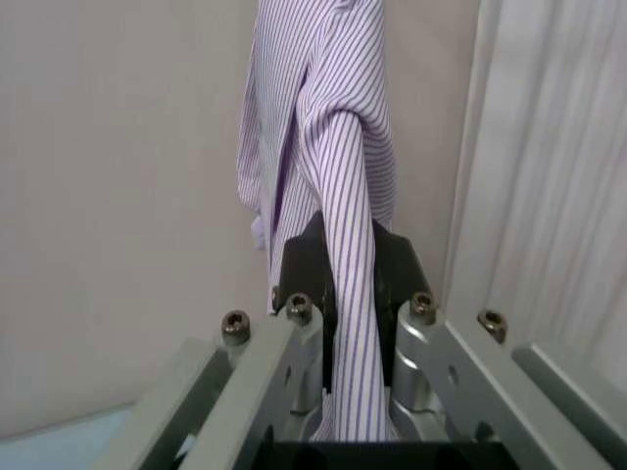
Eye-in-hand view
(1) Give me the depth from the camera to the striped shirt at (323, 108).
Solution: 12.9 cm
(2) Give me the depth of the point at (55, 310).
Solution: 59.2 cm
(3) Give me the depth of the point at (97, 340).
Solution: 64.0 cm
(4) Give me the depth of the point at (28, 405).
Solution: 64.4 cm
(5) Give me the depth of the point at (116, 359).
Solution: 66.6 cm
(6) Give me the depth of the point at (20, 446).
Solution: 65.7 cm
